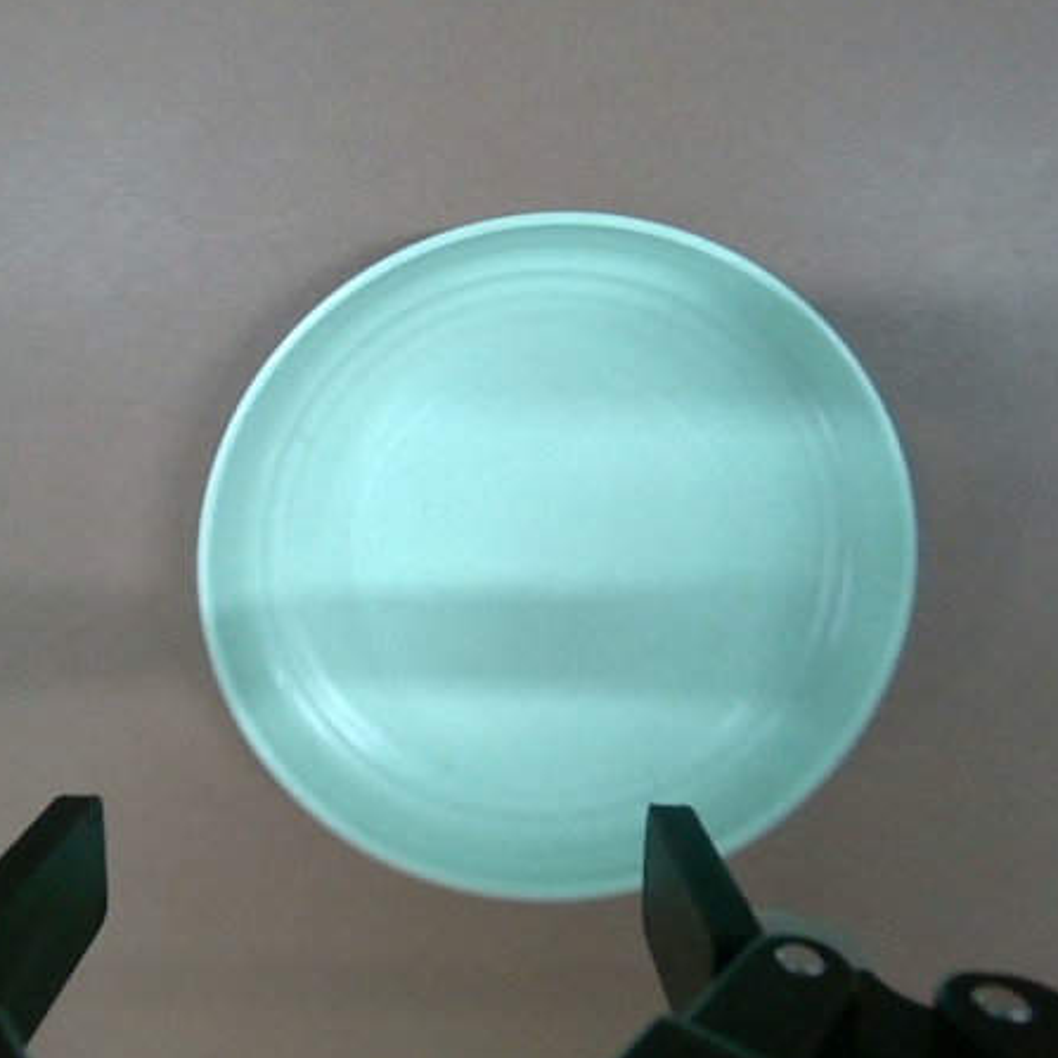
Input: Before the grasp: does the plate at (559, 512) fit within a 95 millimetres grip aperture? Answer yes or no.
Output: No
